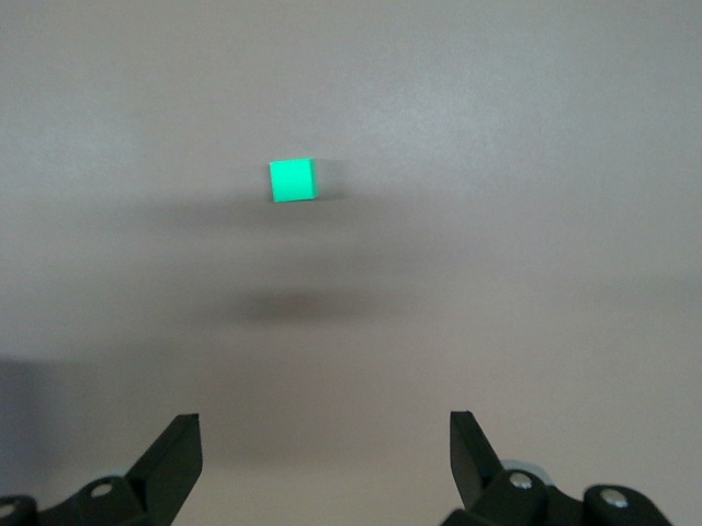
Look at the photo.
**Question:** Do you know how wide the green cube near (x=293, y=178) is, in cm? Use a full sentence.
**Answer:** The span of the green cube near (x=293, y=178) from edge to edge is 4 centimetres.

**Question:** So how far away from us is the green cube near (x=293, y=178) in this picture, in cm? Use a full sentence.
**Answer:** Along the camera's viewing axis, the green cube near (x=293, y=178) is 37 centimetres out.

